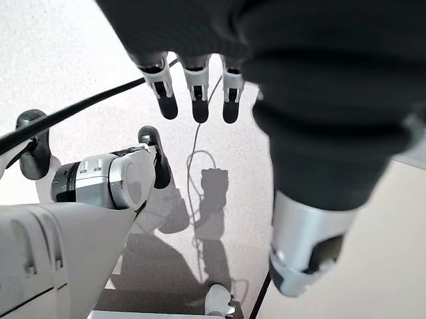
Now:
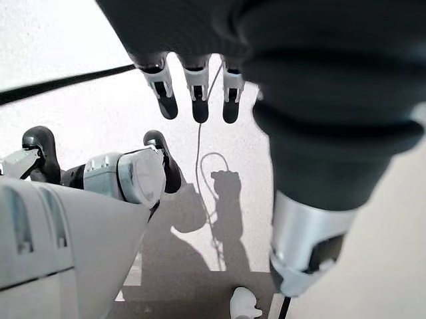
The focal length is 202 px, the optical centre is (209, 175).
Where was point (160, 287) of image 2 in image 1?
[139, 278]
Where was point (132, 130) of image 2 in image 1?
[127, 124]
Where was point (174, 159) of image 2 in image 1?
[166, 157]
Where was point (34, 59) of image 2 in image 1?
[36, 42]
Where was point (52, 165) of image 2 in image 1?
[44, 150]
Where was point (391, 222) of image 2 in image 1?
[358, 238]
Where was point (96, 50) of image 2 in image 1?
[99, 41]
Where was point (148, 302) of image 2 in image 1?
[126, 291]
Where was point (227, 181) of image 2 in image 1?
[215, 183]
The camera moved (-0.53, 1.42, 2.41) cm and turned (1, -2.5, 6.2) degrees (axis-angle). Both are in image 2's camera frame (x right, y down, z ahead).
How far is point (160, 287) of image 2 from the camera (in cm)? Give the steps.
Match in image 1: (139, 278)
Lens distortion: small
Without the rotation = (139, 278) rotated by (-1, 2.5, -6.2) degrees = (160, 288)
Disparity in y = 288 - 287 = 1 px, too small to triangulate
Depth by eye ≈ 69.6 cm
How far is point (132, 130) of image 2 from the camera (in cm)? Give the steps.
Match in image 1: (127, 124)
Lens distortion: small
Without the rotation = (127, 124) rotated by (-1, 2.5, -6.2) degrees = (133, 137)
Disparity in y = 137 - 130 = 7 px, too small to triangulate
Depth by eye ≈ 58.5 cm
